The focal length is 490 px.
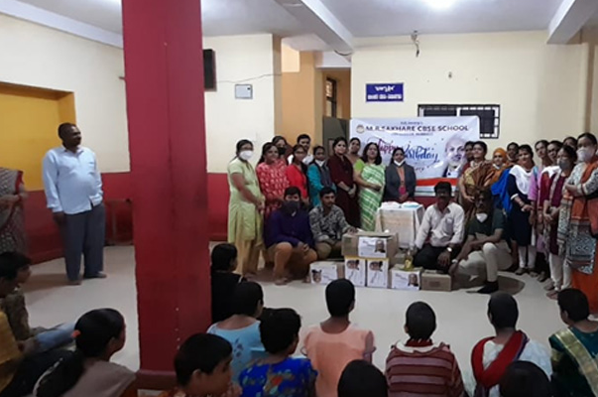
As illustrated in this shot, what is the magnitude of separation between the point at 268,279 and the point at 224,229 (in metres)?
2.12

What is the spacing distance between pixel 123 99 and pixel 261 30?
7.32 ft

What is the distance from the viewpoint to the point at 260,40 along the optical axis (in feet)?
22.2

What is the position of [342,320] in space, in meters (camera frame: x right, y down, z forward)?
(0.19, 0.52, 2.11)

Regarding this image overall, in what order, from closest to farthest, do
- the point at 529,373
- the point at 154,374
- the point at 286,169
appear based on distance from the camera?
the point at 529,373 < the point at 154,374 < the point at 286,169

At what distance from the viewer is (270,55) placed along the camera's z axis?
672cm

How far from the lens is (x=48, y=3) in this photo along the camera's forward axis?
5.42m

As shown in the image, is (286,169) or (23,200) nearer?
(23,200)

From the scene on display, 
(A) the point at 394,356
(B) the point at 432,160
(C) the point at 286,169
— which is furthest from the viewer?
(B) the point at 432,160

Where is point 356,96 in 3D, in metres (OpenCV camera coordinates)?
(0.86, -1.51, 7.27)

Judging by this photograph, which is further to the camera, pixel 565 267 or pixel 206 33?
pixel 206 33

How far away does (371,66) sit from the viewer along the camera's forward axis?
7178mm

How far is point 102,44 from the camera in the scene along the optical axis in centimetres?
663

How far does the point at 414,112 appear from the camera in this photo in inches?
277

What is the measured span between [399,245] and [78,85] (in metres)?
4.48

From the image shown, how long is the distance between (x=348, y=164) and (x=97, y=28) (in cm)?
379

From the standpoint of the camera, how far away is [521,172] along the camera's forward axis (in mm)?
4978

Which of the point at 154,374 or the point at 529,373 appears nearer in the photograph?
the point at 529,373

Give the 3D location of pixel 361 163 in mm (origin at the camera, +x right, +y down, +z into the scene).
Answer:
(791, -445, 6192)

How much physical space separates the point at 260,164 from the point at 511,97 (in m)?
3.74

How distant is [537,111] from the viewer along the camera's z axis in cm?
660

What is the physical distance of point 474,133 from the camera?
6434 millimetres

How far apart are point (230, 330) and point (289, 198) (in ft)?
9.27
